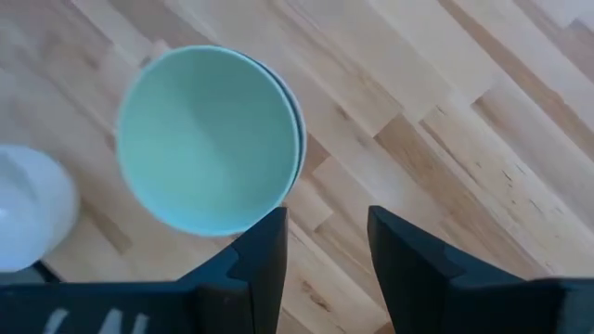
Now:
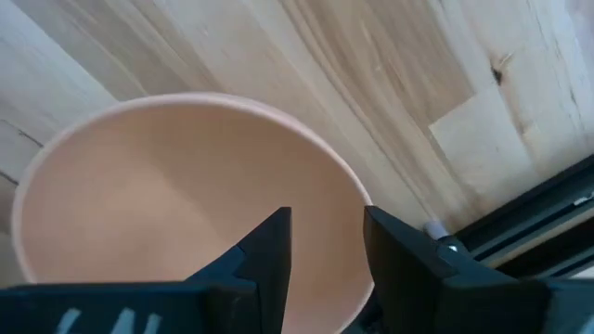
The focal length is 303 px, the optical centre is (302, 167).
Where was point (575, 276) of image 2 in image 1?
out of view
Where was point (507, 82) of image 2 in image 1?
out of view
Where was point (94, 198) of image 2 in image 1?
out of view
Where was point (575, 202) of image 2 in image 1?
out of view
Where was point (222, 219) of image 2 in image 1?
out of view
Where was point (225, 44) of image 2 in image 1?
hidden
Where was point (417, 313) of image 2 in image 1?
on the gripper
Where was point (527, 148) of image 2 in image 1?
out of view
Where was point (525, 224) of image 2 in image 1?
out of view
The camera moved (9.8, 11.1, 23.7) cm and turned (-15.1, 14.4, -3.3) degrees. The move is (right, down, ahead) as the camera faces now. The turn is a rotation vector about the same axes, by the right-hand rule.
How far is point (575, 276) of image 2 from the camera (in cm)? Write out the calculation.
Same point in image 1: out of view, so can't triangulate
Depth by eye ≈ 23.4 cm
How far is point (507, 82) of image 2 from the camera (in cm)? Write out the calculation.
Same point in image 1: out of view, so can't triangulate
Depth by eye ≈ 17.9 cm
